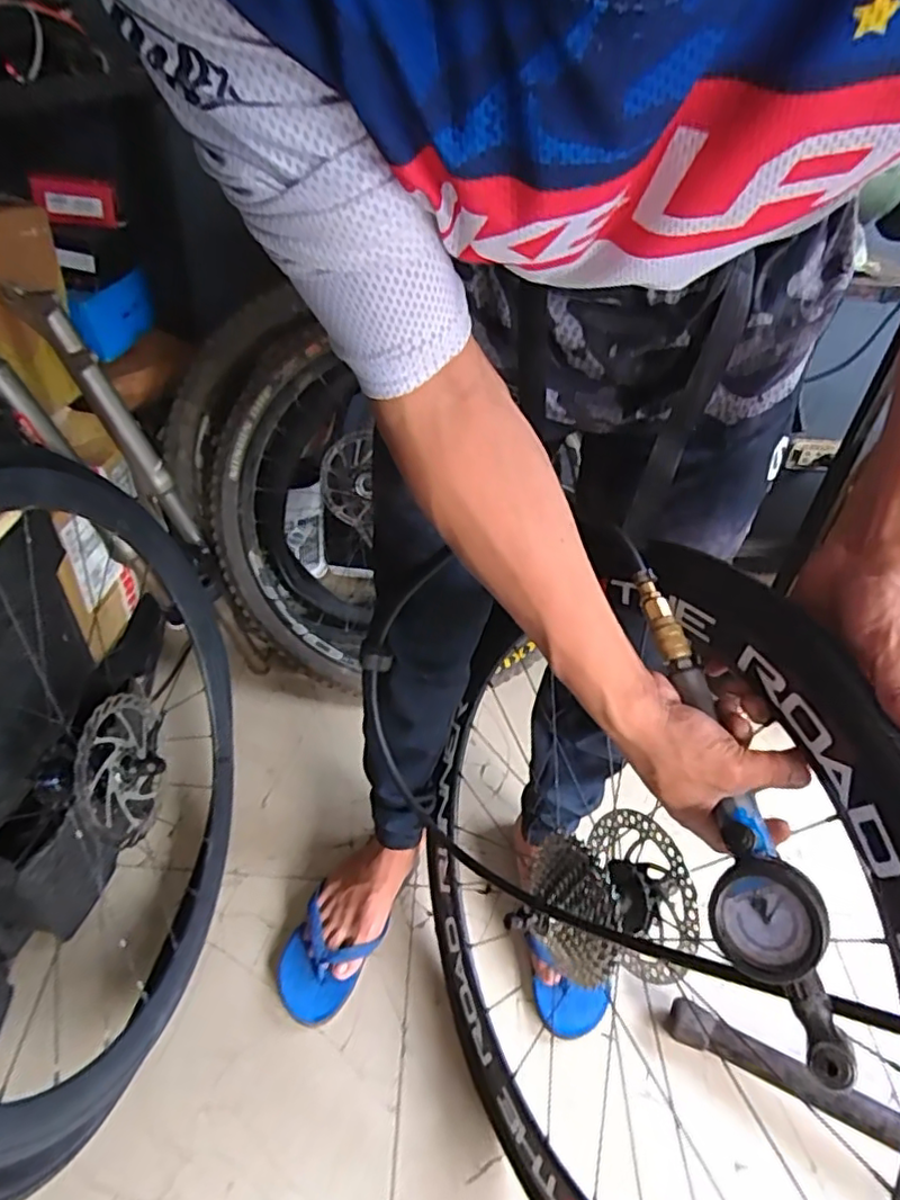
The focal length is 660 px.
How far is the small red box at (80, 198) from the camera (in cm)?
102.3
